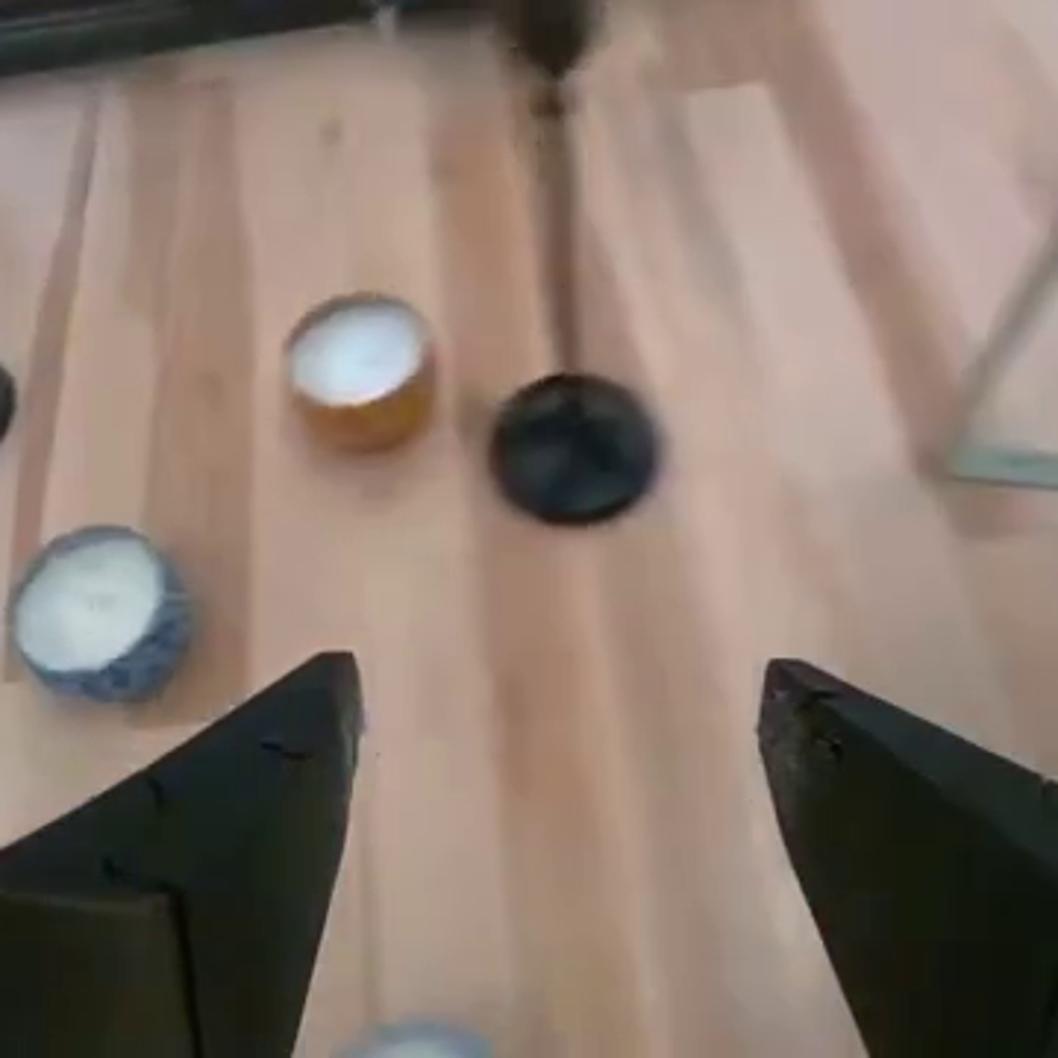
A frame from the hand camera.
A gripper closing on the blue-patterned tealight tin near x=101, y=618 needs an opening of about seven centimetres.
